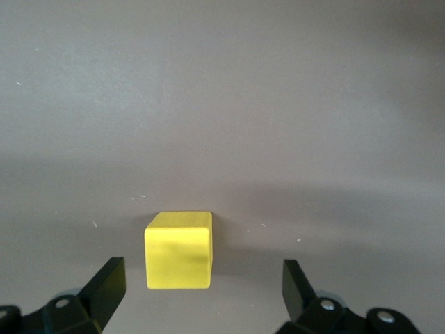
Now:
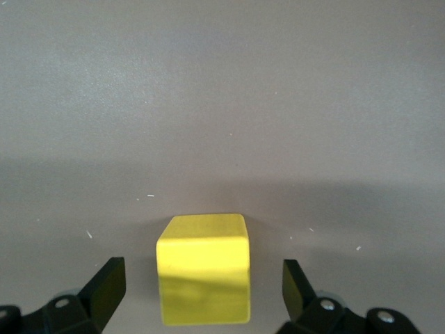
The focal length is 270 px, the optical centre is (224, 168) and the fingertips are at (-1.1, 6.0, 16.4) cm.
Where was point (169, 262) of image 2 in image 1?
[153, 244]
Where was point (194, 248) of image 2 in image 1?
[171, 234]
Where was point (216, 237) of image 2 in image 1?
[187, 227]
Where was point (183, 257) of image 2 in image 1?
[163, 240]
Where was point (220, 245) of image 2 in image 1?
[189, 233]
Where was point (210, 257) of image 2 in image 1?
[182, 241]
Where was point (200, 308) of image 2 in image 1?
[175, 277]
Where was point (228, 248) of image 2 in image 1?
[195, 235]
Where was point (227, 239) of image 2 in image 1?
[195, 229]
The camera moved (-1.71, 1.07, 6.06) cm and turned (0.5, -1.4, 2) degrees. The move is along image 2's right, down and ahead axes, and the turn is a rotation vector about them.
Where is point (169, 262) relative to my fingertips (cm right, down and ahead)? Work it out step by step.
In image 1: (153, 244)
Lens distortion: small
With the camera's turn undone = (153, 244) rotated by (-0.5, 1.4, -2) degrees = (163, 248)
Shift in y = 248 - 262 = -14 px
Pixels from centre = 248 - 168 = 80 px
Depth = (focal length × move down - pixels from centre × move ahead) / shift = (270 × 1.07 - 80 × 6.06) / (-14) = (288.9 - 484.8) / (-14) = -195.9 / (-14) = 14.0 cm
Right of the camera = (x - centre x) × depth / focal length = (169 - 224) × 14.0 / 270 = -2.9 cm
Down from the camera = (y - centre y) × depth / focal length = (262 - 168) × 14.0 / 270 = 4.9 cm
From the fingertips = (right, down, depth) - fingertips = (-2.9, 4.9, 14.0) - (-1.1, 6.0, 16.4) = (-1.8, -1.1, -2.4) cm
Between the fingers? maybe
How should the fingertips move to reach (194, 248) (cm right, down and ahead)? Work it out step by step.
In image 1: (171, 234)
Lens distortion: small
With the camera's turn undone = (171, 234) rotated by (-0.5, 1.4, -2) degrees = (180, 238)
Shift in x = 180 - 194 = -14 px
Pixels from centre = 180 - 224 = -44 px
Depth = (focal length × move right - pixels from centre × move ahead) / shift = (270 × (-1.71) - (-44) × 6.06) / (-14) = (-461.7 - (-266.64)) / (-14) = -195.06 / (-14) = 13.9 cm
Right of the camera = (x - centre x) × depth / focal length = (194 - 224) × 13.9 / 270 = -1.5 cm
Down from the camera = (y - centre y) × depth / focal length = (248 - 168) × 13.9 / 270 = 4.1 cm
From the fingertips = (right, down, depth) - fingertips = (-1.5, 4.1, 13.9) - (-1.1, 6.0, 16.4) = (-0.4, -1.9, -2.5) cm
Between the fingers? no
